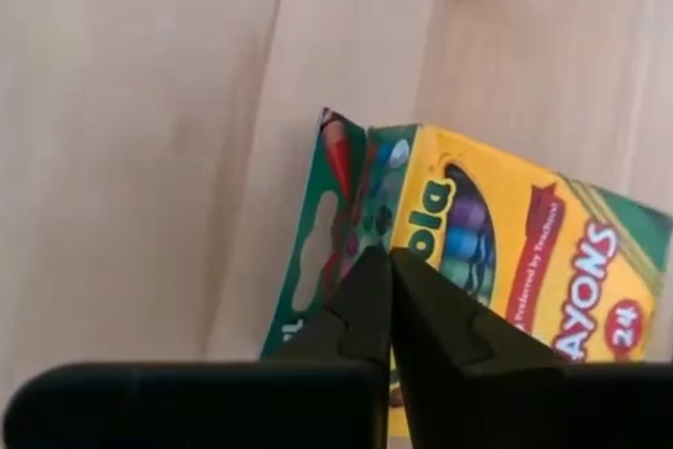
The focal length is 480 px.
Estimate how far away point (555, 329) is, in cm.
12.2
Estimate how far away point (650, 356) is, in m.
0.18
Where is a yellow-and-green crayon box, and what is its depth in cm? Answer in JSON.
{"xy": [549, 244], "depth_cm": 12.1}
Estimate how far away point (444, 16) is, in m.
0.14
